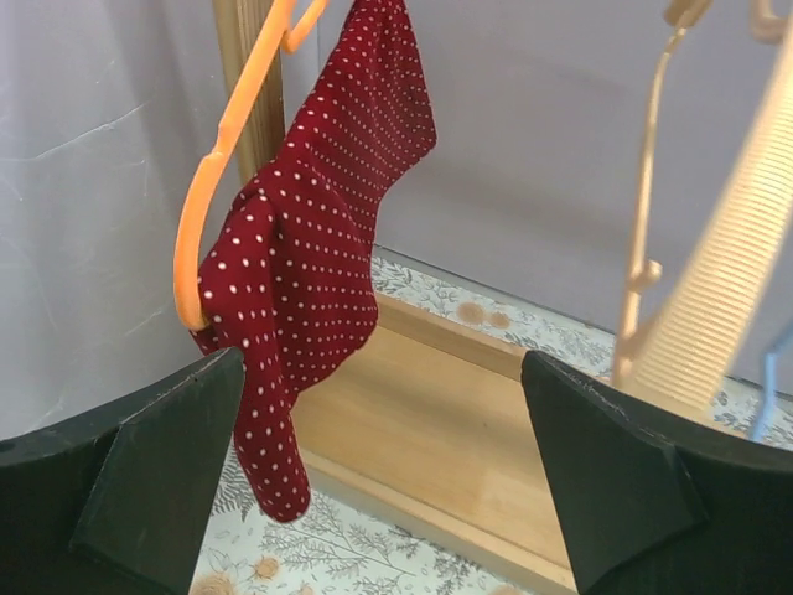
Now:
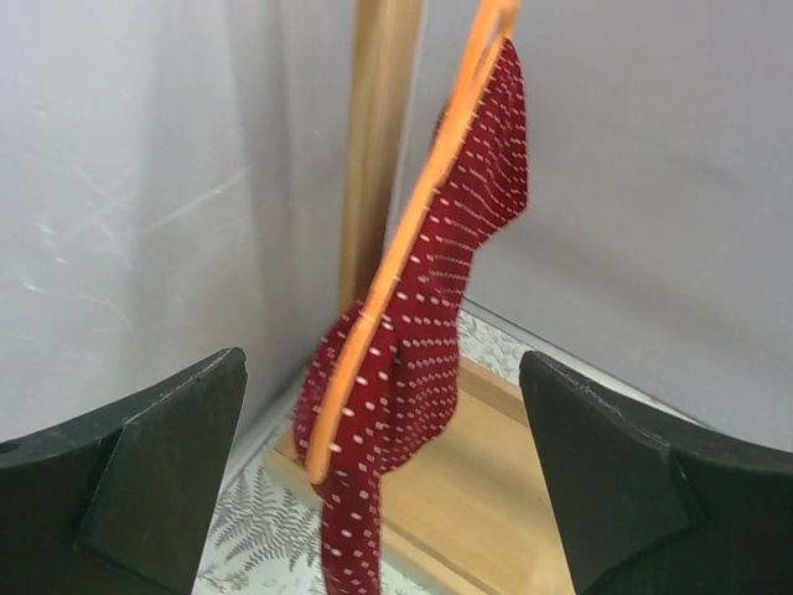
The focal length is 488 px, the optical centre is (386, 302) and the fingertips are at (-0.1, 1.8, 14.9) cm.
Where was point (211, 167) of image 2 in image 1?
[96, 100]
